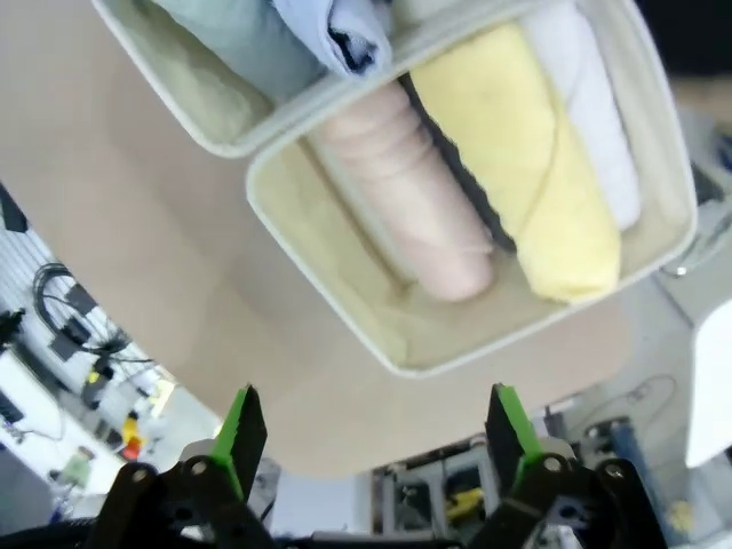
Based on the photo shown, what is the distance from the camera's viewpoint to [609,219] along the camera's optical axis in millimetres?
269

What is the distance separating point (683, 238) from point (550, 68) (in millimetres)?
166

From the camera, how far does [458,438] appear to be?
2.012 ft

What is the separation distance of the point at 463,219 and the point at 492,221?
0.03 m

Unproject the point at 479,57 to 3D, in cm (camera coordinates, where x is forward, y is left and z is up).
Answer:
(20.4, -6.3, 12.7)

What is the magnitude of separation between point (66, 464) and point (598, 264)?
4.039ft

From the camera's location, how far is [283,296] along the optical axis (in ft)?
1.54

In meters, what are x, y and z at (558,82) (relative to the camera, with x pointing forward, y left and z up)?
(0.254, -0.139, 0.145)

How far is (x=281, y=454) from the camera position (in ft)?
2.15

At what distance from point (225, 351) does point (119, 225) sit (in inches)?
8.39

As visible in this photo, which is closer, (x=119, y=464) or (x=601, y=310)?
(x=601, y=310)

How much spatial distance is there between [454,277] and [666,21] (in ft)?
1.04

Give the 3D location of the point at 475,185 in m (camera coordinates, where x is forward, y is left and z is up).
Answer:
(0.322, -0.087, 0.079)

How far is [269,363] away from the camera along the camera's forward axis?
0.53 meters

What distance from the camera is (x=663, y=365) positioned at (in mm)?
1788

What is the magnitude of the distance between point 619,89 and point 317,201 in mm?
265

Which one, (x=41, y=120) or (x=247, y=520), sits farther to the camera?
(x=41, y=120)

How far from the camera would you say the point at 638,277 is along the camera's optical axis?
27.4 cm

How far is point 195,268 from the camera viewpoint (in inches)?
17.86

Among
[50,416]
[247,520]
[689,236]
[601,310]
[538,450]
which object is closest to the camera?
[247,520]

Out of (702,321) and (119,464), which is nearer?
(702,321)

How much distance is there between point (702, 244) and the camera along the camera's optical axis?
2.790 ft

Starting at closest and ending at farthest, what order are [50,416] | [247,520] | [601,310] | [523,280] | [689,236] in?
[247,520] < [689,236] < [523,280] < [601,310] < [50,416]
